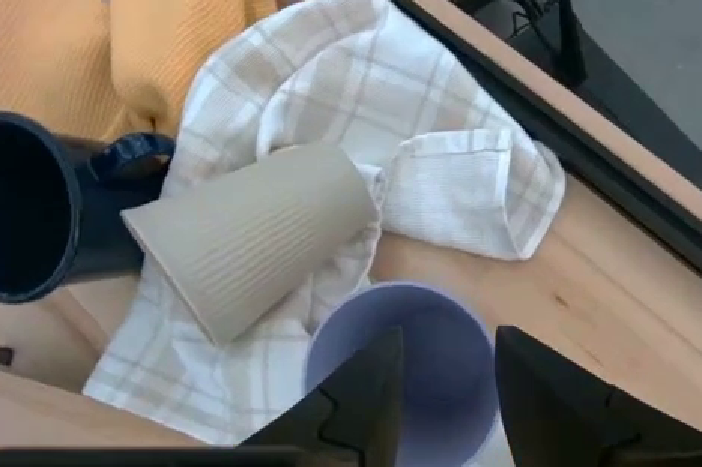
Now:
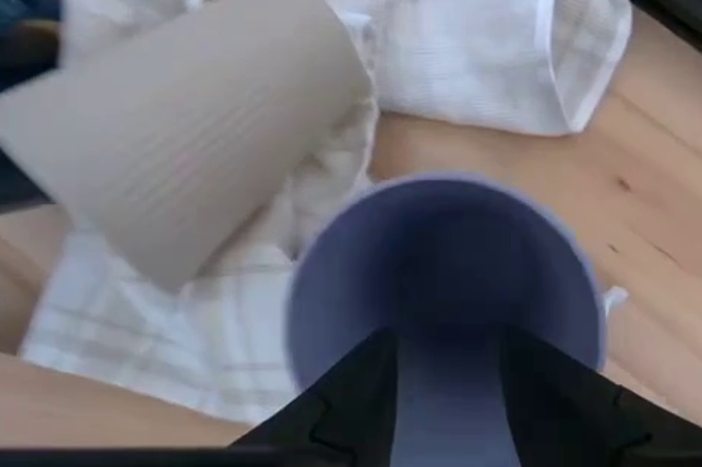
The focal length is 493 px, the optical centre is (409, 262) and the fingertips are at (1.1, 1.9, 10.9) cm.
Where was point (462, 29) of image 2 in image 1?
[445, 180]
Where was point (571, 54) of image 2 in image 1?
[522, 204]
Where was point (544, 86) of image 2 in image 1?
[500, 225]
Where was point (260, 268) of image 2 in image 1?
[284, 337]
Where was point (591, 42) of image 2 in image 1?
[536, 197]
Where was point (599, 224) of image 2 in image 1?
[541, 329]
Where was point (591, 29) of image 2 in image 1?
[536, 189]
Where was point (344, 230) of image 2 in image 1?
[349, 315]
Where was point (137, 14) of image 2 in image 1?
[222, 156]
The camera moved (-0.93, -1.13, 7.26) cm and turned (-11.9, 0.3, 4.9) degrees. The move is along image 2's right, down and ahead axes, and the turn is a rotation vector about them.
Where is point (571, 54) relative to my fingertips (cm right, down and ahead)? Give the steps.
Match in image 1: (522, 204)
Lens distortion: small
Without the rotation = (522, 204) rotated by (11.9, -0.3, -4.9) degrees = (515, 86)
Parallax in x = 515 - 571 = -56 px
Pixels from centre = 515 - 409 = 106 px
Depth = (focal length * move right - pixels from centre * move ahead) / parallax = (493 * (-0.93) - 106 * 7.26) / (-56) = (-458.49 - 769.56) / (-56) = -1228.05 / (-56) = 21.9 cm
Right of the camera = (x - centre x) * depth / focal length = (571 - 409) * 21.9 / 493 = 7.2 cm
Down from the camera = (y - centre y) * depth / focal length = (54 - 262) * 21.9 / 493 = -9.2 cm
Offset = (right, down, depth) - fingertips = (7.2, -9.2, 21.9) - (1.1, 1.9, 10.9) = (6.1, -11.1, 11.0) cm
Would the fingertips close on that exact spot? no
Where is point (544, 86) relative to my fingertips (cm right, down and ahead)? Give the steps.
Match in image 1: (500, 225)
Lens distortion: small
Without the rotation = (500, 225) rotated by (11.9, -0.3, -4.9) degrees = (493, 111)
Parallax in x = 493 - 544 = -51 px
Pixels from centre = 493 - 409 = 84 px
Depth = (focal length * move right - pixels from centre * move ahead) / parallax = (493 * (-0.93) - 84 * 7.26) / (-51) = (-458.49 - 609.84) / (-51) = -1068.33 / (-51) = 20.9 cm
Right of the camera = (x - centre x) * depth / focal length = (544 - 409) * 20.9 / 493 = 5.7 cm
Down from the camera = (y - centre y) * depth / focal length = (86 - 262) * 20.9 / 493 = -7.5 cm
Offset = (right, down, depth) - fingertips = (5.7, -7.5, 20.9) - (1.1, 1.9, 10.9) = (4.6, -9.4, 10.0) cm
Would the fingertips close on that exact spot? no
